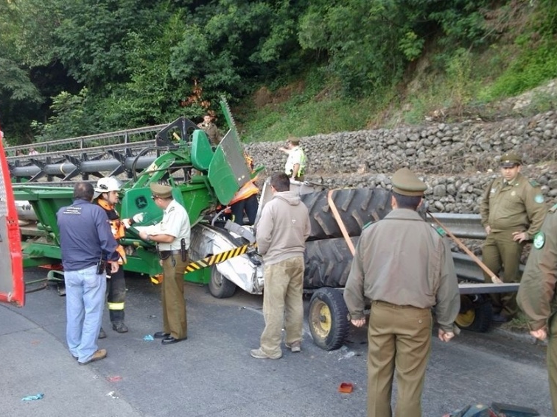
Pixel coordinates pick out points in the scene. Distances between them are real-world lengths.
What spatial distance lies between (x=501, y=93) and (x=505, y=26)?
187cm

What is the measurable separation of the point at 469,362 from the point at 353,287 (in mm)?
2135

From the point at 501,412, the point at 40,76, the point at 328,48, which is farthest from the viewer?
the point at 40,76

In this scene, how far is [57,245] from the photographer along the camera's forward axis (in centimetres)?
796

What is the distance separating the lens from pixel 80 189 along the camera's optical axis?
527 centimetres

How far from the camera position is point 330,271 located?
18.7 ft

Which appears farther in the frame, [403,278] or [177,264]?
[177,264]

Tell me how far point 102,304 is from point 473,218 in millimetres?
4269

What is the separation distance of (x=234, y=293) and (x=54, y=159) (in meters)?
5.12

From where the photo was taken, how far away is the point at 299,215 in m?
5.19

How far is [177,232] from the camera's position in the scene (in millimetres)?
5565

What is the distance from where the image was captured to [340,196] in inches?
241

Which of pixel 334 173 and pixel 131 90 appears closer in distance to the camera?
pixel 334 173

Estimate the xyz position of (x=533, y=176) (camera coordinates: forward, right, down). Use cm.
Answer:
(775, 360, -46)

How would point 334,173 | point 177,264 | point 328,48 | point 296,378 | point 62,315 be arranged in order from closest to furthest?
point 296,378 → point 177,264 → point 62,315 → point 334,173 → point 328,48

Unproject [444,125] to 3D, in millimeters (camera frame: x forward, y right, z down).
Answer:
(10369, 3137, -1572)

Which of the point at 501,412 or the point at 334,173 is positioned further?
the point at 334,173

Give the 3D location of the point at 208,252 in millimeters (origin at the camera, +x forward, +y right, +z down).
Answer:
(7296, -927, 589)

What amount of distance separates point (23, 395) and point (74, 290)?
3.36 feet

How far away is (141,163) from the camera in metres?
7.91

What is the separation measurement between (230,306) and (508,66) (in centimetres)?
861

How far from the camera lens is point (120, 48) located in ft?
73.4

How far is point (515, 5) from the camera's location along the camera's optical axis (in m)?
11.5
